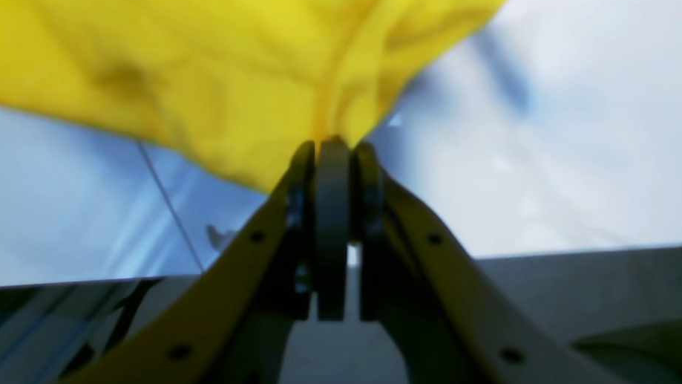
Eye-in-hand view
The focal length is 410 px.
**Question:** From this vantage point, how far off is the point at 115,114? Measure in mm. Number only.
**Answer:** 144

**Question:** Quick one: depth of the point at 431,344? Measure in mm. Number only.
**Answer:** 69

**Question:** Need the farther of the point at 374,237 and the point at 403,153 from the camera.
**Answer:** point at 403,153

**Question:** the depth at the point at 628,91? Measure in mm. Number only.
**Answer:** 129

